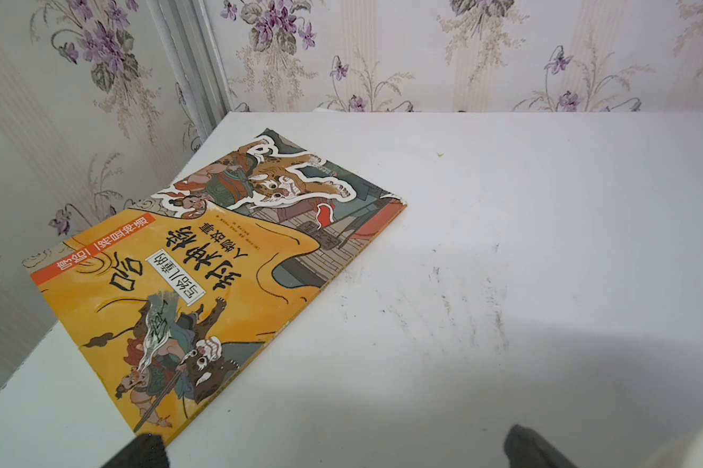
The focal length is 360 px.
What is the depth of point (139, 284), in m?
0.245
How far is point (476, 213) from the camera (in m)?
0.279
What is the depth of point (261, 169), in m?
0.328
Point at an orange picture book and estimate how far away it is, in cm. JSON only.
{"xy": [175, 288], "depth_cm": 24.4}
